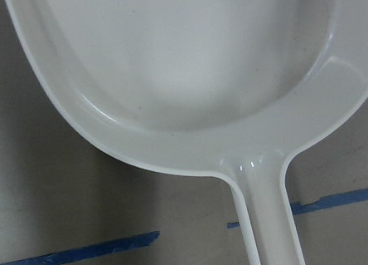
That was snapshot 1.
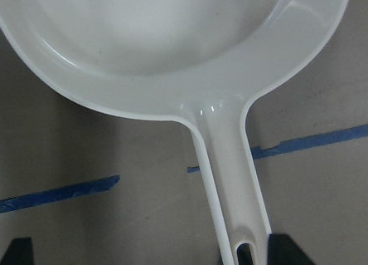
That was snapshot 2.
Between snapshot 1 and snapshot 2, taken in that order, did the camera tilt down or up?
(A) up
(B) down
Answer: B
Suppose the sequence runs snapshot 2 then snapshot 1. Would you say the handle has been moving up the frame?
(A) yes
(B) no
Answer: B
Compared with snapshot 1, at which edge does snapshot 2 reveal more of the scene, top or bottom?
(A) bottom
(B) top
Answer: A
